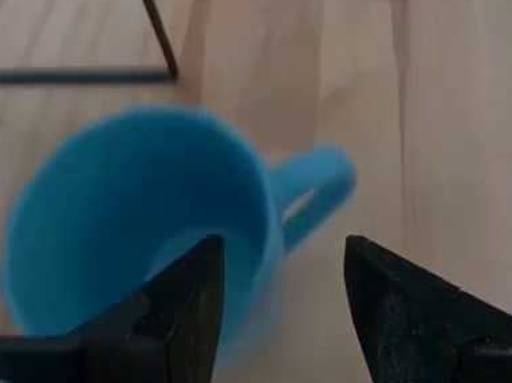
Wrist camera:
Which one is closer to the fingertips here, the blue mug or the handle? the handle
